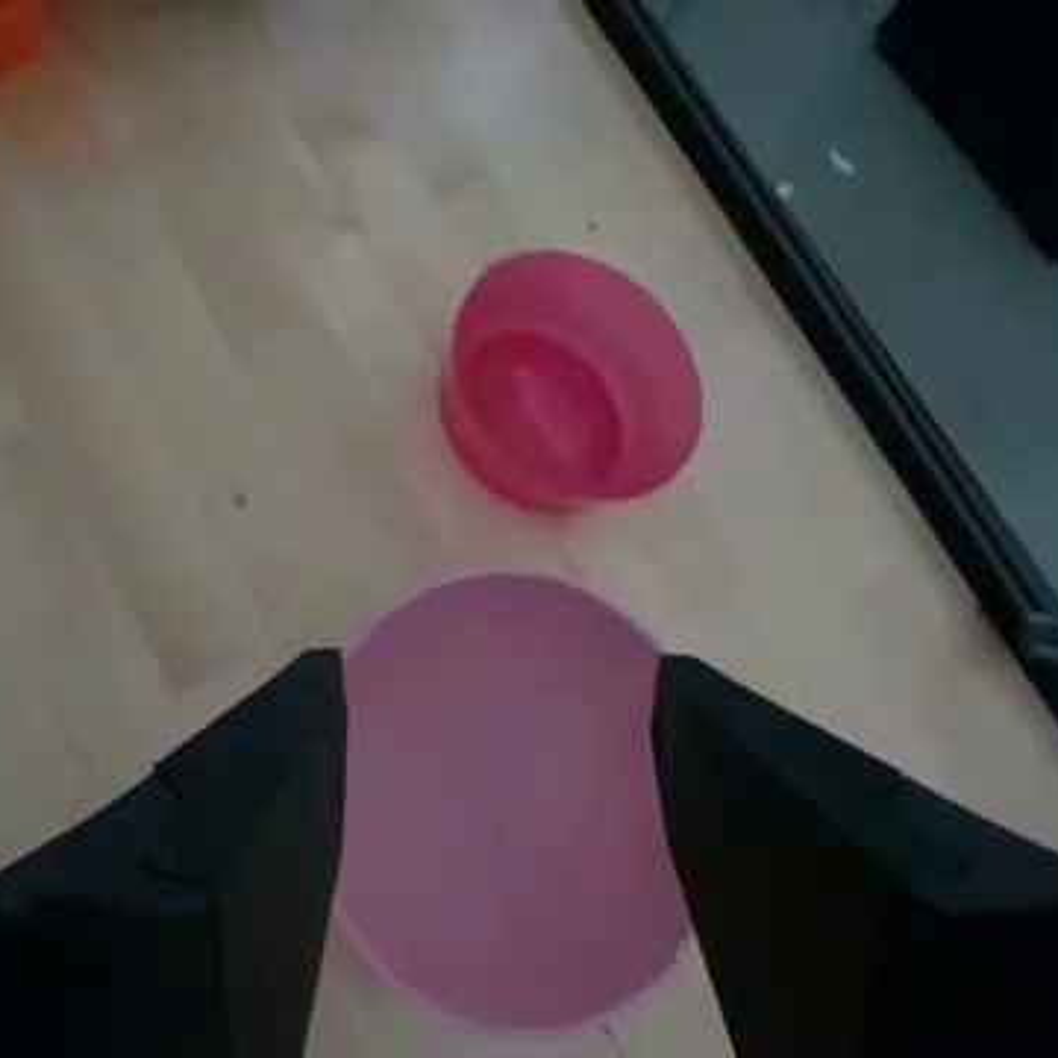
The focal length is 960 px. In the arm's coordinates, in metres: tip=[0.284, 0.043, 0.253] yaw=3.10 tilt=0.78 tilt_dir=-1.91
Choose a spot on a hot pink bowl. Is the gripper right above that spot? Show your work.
Hot pink bowl: at (574, 380)
Where the gripper would land: (227, 842)
Offset right in the picture ≈ 0.151 m
Offset up in the picture ≈ 0.215 m
Picture right, in the arm's axes = (cos(yaw), sin(yaw)) = (cos(3.10), sin(3.10)) = (-0.999, 0.042)
Picture up, in the arm's axes = (-sin(yaw), cos(yaw)) = (-0.042, -0.999)
Move = offset right × picture right + offset up × picture up = 0.151 × (-0.999, 0.042) + 0.215 × (-0.042, -0.999) = (-0.160, -0.208) m
Goal = tip + move = (0.284, 0.043) + (-0.160, -0.208) = (0.124, -0.165) m
Distance to move = √((-0.160)² + (-0.208)²) = 0.262 m
Lined up (within 0.02 m)? 0.262 ≥ 0.02, so no
